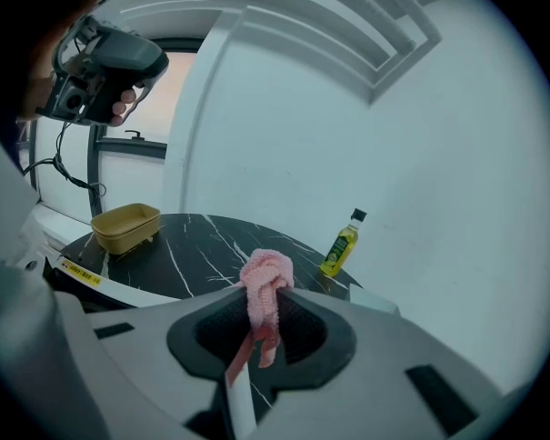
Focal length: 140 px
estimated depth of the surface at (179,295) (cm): 18.5
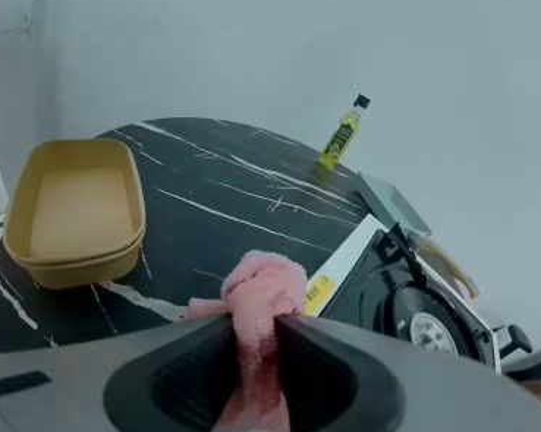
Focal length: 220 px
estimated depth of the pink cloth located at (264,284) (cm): 10.1
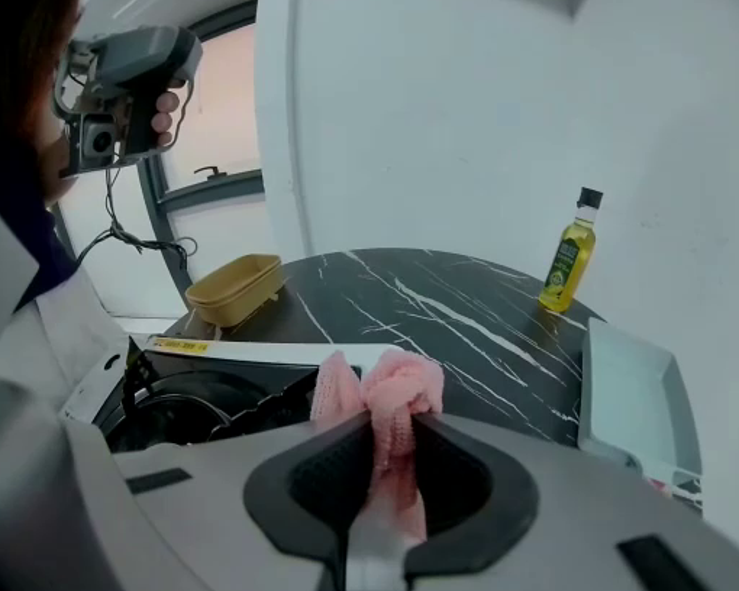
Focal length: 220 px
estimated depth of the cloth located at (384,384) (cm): 9.6
